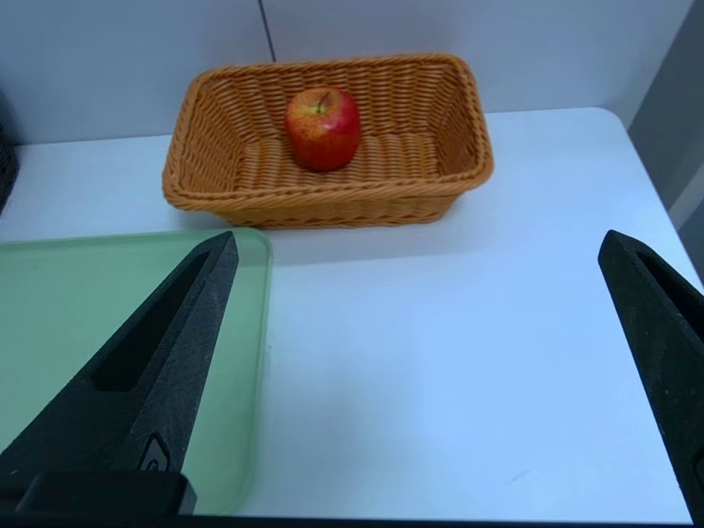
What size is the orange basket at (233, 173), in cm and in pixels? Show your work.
Real span: about 29.2 cm
Edges: (167, 155), (487, 134)
Span in pixels = sqrt((487 - 167)^2 + (155 - 134)^2) = 321 px
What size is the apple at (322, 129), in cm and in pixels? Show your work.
Real span: about 8.1 cm
Edges: (322, 88), (322, 170)
Span in pixels = 170 - 88 = 82 px
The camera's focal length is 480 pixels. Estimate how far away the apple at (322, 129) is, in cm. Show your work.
Depth = focal length * real span / span in pixels = 480 * 8.1 / 82 = 47.4 cm
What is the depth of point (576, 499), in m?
0.343
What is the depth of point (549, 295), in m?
0.436
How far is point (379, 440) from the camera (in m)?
0.373
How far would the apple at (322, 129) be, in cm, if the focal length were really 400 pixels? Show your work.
Depth = focal length * real span / span in pixels = 400 * 8.1 / 82 = 39.5 cm
